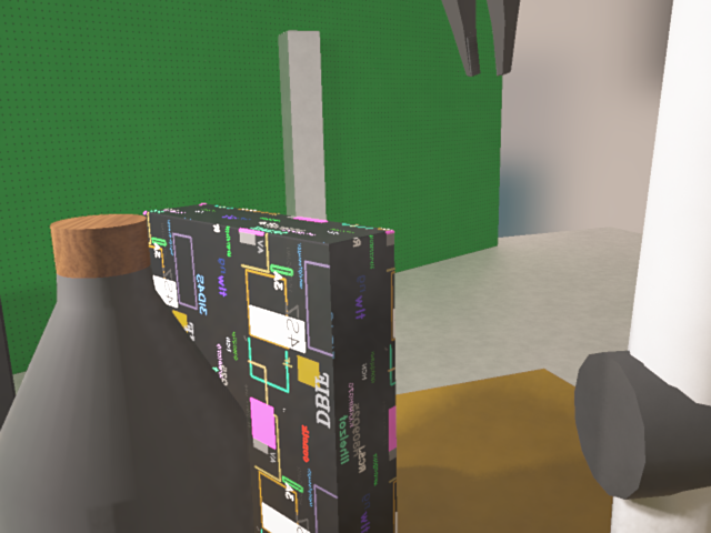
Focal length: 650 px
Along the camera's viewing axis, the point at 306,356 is 35.4 centimetres out.
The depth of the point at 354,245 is 33.8 centimetres.
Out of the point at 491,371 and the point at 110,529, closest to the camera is the point at 110,529.
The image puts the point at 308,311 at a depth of 34.6 centimetres.
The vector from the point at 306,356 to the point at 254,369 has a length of 5.2 centimetres.
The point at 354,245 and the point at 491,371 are 260.5 centimetres apart.
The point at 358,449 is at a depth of 36.5 centimetres.
